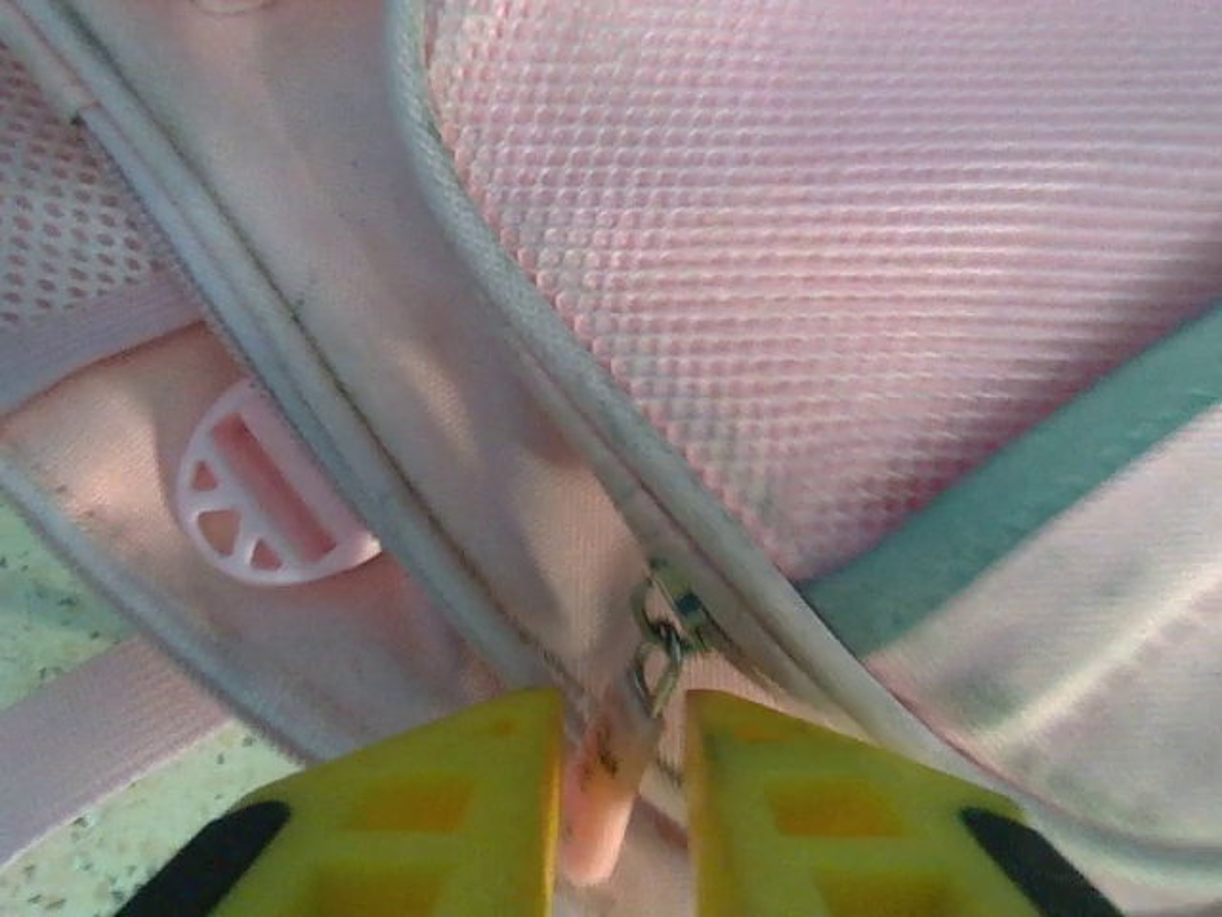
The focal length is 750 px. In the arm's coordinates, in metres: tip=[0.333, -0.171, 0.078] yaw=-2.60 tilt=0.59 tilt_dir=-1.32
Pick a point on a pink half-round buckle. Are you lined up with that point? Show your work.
Pink half-round buckle: at (258, 505)
Spot straight below the gripper: (621, 730)
Error right in the picture ≈ -0.048 m
Error up in the picture ≈ 0.029 m
Picture right, in the arm's axes = (cos(yaw), sin(yaw)) = (cos(-2.60), sin(-2.60)) = (-0.857, -0.516)
Picture up, in the arm's axes = (-sin(yaw), cos(yaw)) = (0.516, -0.857)
Move = error right · picture right + error up · picture up = -0.048 · (-0.857, -0.516) + 0.029 · (0.516, -0.857) = (0.056, 0.000) m
New position = tip + move = (0.333, -0.171) + (0.056, 0.000) = (0.389, -0.171) m
Length of the move = √(0.056² + 0.000²) = 0.056 m
Lined up (within 0.02 m)? 0.056 ≥ 0.02, so no
